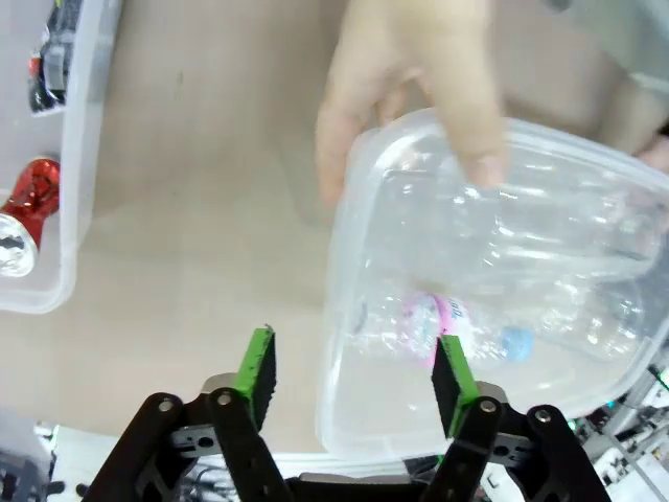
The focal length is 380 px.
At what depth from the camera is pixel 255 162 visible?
0.291 meters

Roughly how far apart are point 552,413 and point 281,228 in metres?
0.263

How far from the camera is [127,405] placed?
1.239ft

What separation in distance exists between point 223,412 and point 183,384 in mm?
328

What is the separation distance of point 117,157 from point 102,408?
1.001 ft

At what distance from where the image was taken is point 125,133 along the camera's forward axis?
255mm

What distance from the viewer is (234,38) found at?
0.241m

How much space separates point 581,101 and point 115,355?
1.848ft

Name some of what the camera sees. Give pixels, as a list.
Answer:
- pink label (429, 319)

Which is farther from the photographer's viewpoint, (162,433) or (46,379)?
(46,379)

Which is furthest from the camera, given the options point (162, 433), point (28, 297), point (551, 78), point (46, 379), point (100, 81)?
point (46, 379)

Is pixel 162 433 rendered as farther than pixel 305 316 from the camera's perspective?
No

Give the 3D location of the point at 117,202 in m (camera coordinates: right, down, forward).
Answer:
(-0.181, -0.045, 0.279)

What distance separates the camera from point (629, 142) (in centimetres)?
35.9

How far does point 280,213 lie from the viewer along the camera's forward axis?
316mm

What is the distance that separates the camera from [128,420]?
38.9 cm

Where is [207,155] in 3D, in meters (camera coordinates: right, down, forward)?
(-0.100, -0.079, 0.279)

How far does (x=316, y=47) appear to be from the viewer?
257 millimetres
